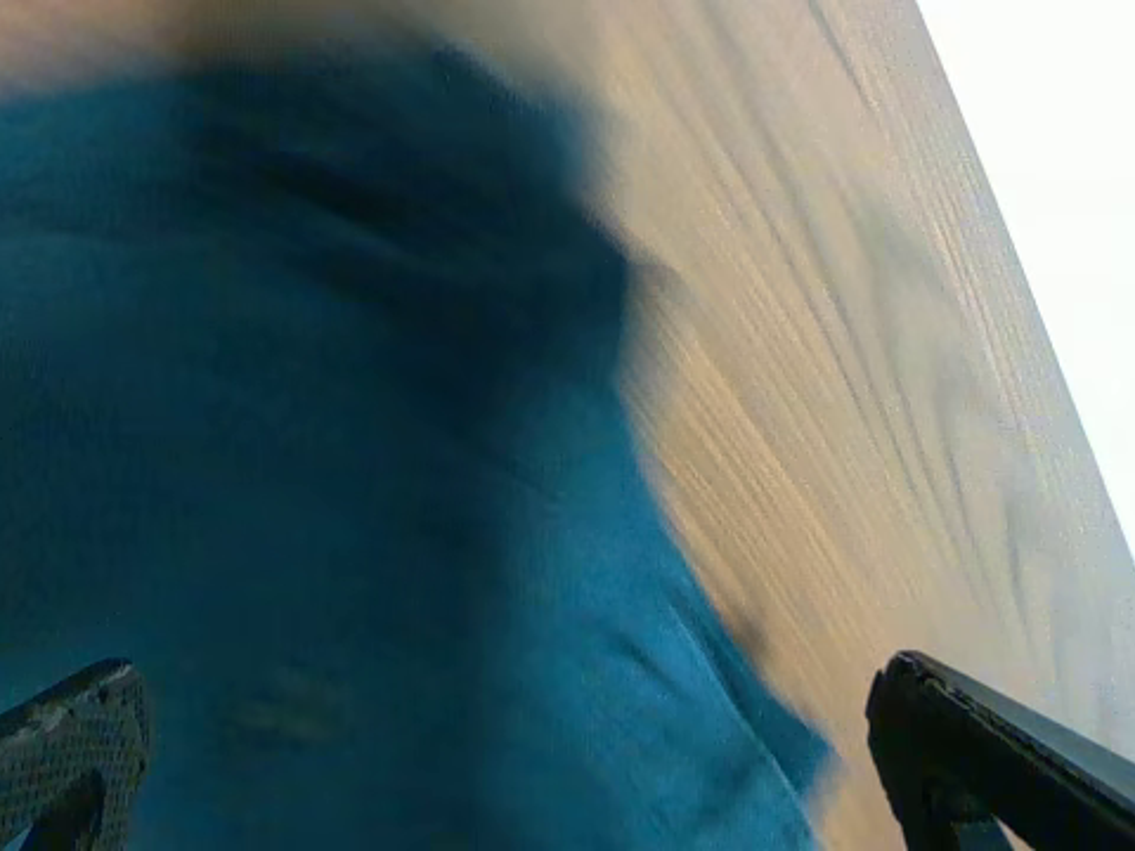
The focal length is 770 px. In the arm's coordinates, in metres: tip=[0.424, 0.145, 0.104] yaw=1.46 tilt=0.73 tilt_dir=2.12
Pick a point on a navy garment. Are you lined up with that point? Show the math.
Navy garment: at (187, 417)
Where the gripper would land, going straight down: (237, 547)
Offset right in the image: about -0.012 m
Offset up in the image: about 0.033 m
Image right, in the arm's axes = (cos(yaw), sin(yaw)) = (cos(1.46), sin(1.46)) = (0.111, 0.994)
Image up, in the arm's axes = (-sin(yaw), cos(yaw)) = (-0.994, 0.111)
Move = offset right * image right + offset up * image up = -0.012 * (0.111, 0.994) + 0.033 * (-0.994, 0.111) = (-0.034, -0.008) m
New position = tip + move = (0.424, 0.145) + (-0.034, -0.008) = (0.390, 0.137) m
Length of the move = sqrt((-0.034)^2 + (-0.008)^2) = 0.035 m
Lined up (within 0.02 m)? 0.035 >= 0.02, so no
